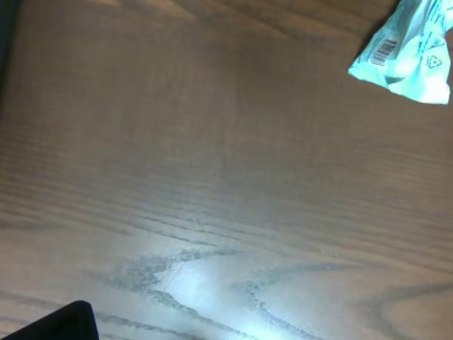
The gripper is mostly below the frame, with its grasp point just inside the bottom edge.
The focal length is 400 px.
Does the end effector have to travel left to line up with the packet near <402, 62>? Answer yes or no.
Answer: No
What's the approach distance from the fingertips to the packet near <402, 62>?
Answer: Roughly 23.3 centimeters
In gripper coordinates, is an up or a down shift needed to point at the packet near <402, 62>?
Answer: Up
